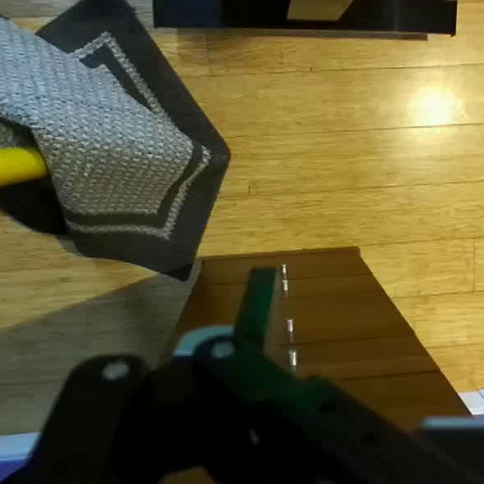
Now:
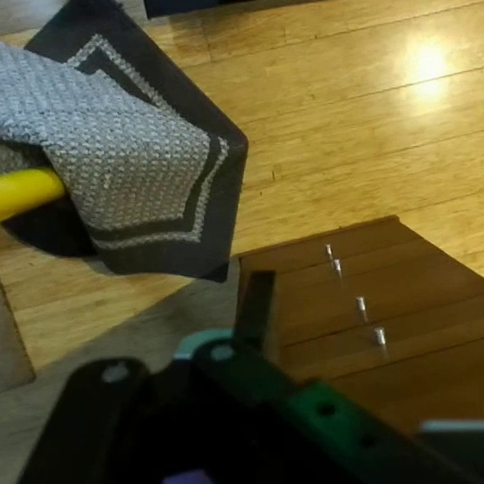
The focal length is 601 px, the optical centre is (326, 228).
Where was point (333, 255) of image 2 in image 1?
[286, 275]
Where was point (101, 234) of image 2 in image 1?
[74, 217]
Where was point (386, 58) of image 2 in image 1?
[374, 100]
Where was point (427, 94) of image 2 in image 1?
[407, 140]
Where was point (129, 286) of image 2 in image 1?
[95, 269]
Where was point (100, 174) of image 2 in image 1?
[82, 163]
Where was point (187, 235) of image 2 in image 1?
[158, 231]
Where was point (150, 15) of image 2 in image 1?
[157, 24]
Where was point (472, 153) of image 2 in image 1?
[439, 202]
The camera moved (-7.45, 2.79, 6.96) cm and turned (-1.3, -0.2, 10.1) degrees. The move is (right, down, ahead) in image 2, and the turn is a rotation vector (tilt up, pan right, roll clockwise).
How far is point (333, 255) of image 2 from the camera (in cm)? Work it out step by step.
Same point in image 1: (286, 275)
Lens distortion: small
With the camera's turn undone = (286, 275) rotated by (1.3, 0.2, -10.1) degrees = (296, 267)
Disparity in x = 296 − 333 = -37 px
Pixels from centre = 296 − 326 = -30 px
Depth = (focal length × move right − pixels from centre × move ahead) / disparity = (601 × (-7.45) − (-30) × 6.96) / (-37) = (-4477.45 − (-208.8)) / (-37) = -4268.65 / (-37) = 115.4 cm
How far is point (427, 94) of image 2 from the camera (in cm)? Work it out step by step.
Same point in image 1: (407, 140)
Lens distortion: small
With the camera's turn undone = (407, 140) rotated by (1.3, 0.2, -10.1) degrees = (391, 113)
Disparity in x = 391 − 427 = -36 px
Pixels from centre = 391 − 326 = 65 px
Depth = (focal length × move right − pixels from centre × move ahead) / disparity = (601 × (-7.45) − 65 × 6.96) / (-36) = (-4477.45 − 452.4) / (-36) = -4929.85 / (-36) = 136.9 cm
